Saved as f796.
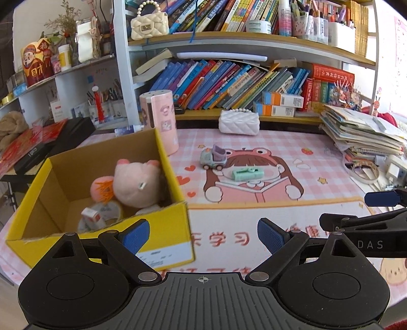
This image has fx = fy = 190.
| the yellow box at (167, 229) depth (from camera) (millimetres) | 191 |
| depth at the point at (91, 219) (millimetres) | 244 |
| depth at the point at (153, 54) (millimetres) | 719 |
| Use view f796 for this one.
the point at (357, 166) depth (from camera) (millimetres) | 406 |
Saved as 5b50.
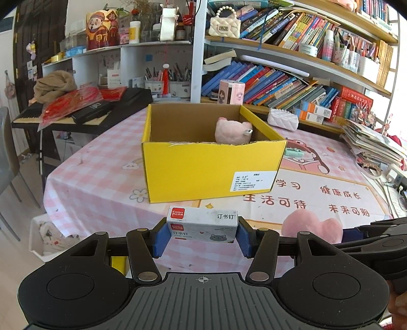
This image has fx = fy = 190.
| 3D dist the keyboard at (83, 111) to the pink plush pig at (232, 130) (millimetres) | 581 |
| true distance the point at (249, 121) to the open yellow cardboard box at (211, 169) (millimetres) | 197 |
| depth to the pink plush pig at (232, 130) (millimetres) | 387 |
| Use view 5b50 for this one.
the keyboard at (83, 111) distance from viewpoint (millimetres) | 593 |
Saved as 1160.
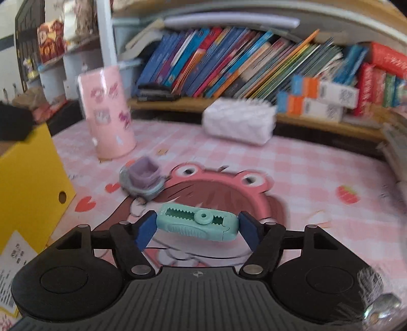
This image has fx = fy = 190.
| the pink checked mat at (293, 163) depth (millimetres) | 268 |
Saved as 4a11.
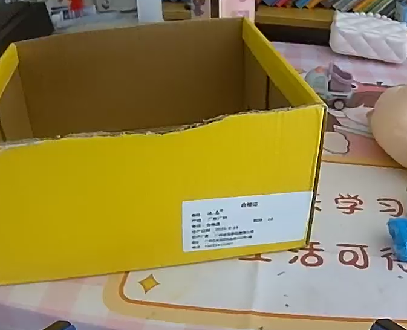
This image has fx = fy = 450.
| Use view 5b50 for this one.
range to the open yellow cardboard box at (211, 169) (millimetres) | 304 |
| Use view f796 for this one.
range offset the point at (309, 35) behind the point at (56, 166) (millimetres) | 110 |
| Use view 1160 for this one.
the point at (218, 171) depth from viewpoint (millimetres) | 266 |
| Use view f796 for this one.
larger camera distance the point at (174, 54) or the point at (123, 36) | point at (174, 54) |
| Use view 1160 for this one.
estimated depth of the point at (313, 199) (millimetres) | 202 |
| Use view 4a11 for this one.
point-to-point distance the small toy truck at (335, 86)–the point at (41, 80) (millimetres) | 328 |
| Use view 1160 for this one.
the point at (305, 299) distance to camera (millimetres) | 38 |
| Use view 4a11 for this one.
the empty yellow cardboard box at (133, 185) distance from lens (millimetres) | 277 |
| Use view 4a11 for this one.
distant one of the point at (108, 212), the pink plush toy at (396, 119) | pink plush toy at (396, 119) |
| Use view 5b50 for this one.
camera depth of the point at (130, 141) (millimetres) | 501 |
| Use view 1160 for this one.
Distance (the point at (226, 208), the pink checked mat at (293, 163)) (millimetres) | 141 |
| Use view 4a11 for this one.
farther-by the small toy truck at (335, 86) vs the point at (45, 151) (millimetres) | 260 |
